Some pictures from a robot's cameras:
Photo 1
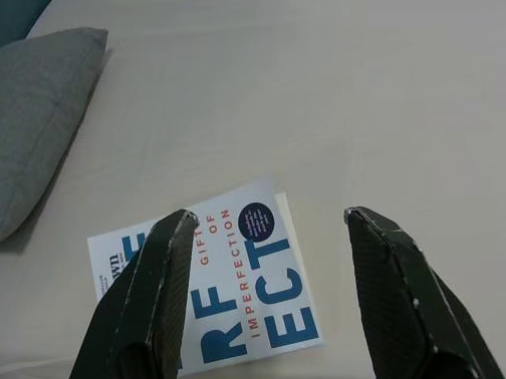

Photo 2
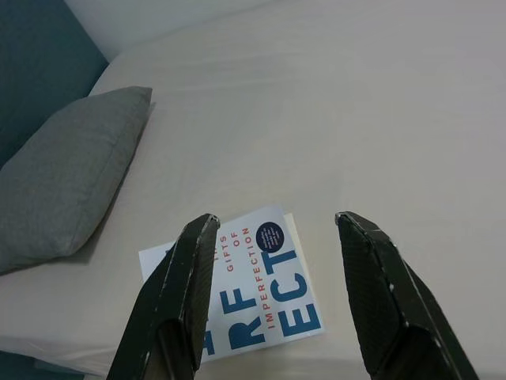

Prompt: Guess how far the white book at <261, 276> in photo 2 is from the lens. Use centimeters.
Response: About 36.0 centimetres.

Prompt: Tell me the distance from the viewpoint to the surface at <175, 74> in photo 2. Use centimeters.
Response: Somewhere near 76.7 centimetres.

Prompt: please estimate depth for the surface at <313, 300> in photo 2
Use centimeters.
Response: Its depth is about 33.6 centimetres.

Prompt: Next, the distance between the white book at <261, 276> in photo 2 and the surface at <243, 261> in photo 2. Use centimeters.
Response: Somewhere around 2.7 centimetres.

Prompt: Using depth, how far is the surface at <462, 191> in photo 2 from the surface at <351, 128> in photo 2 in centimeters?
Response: Looks like 17.7 centimetres.

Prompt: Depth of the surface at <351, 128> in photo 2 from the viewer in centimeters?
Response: 49.0 centimetres.

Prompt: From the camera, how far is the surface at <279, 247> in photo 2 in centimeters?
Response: Somewhere near 35.9 centimetres.

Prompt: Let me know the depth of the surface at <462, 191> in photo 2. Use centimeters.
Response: About 38.1 centimetres.

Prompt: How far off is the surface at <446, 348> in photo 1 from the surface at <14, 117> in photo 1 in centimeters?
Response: ~57.7 centimetres

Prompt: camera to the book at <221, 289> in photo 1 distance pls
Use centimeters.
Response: Somewhere near 35.9 centimetres.

